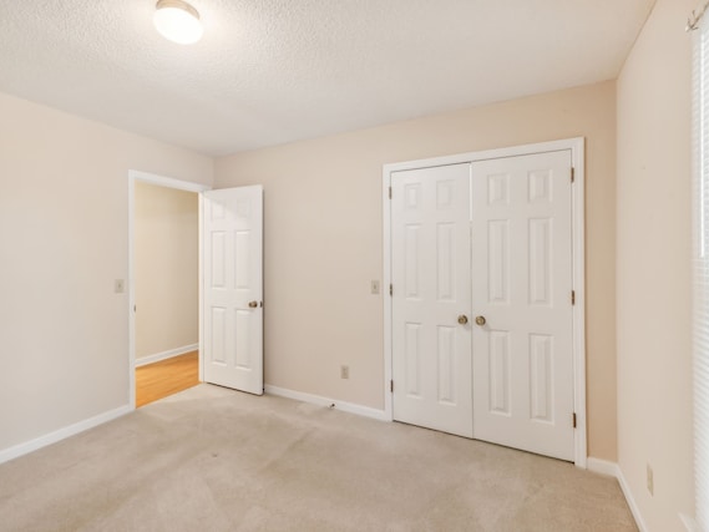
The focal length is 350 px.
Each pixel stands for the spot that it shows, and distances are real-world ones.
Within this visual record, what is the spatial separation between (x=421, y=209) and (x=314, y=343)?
156 centimetres

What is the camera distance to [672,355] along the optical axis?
1439mm

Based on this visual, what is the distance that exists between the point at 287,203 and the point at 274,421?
1.98 m

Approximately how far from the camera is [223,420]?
114 inches

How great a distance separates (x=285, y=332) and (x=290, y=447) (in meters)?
1.17

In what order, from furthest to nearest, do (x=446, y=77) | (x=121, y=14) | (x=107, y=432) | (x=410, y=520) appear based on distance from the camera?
1. (x=107, y=432)
2. (x=446, y=77)
3. (x=410, y=520)
4. (x=121, y=14)

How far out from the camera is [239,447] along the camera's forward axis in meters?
2.48

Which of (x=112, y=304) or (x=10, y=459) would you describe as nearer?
(x=10, y=459)

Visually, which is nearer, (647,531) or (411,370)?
(647,531)

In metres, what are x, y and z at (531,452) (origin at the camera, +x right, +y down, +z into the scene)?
(1.21, 1.28, 2.48)

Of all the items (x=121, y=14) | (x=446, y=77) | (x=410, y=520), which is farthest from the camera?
(x=446, y=77)

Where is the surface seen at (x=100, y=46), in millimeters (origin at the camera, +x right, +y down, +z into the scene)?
(-1329, -1145, 1768)

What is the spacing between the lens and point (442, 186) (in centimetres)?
274

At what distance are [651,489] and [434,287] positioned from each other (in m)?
1.58

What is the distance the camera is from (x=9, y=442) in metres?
2.27

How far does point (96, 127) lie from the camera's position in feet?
9.11

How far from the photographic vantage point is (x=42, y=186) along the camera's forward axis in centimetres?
245

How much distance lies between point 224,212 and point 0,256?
1782 mm

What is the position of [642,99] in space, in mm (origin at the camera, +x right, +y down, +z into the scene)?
(1399, -815, 1795)

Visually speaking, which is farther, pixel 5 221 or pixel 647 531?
pixel 5 221

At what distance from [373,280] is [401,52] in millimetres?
1700

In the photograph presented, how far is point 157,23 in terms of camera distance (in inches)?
58.1

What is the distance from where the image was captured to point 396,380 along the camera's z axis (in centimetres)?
295
